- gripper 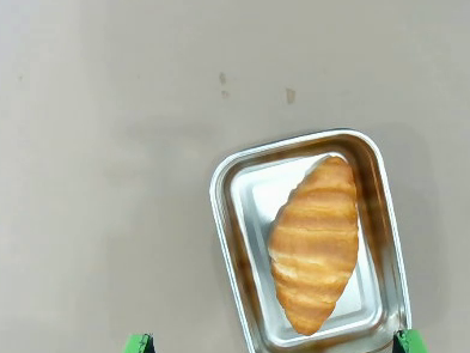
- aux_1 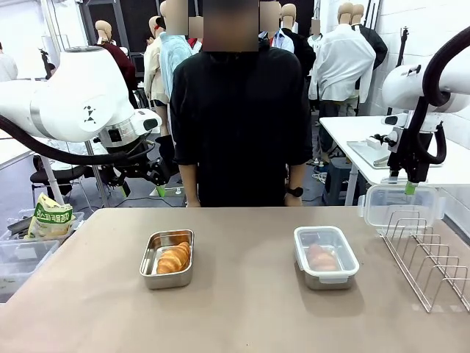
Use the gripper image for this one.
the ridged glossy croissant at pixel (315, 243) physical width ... 7.0 centimetres
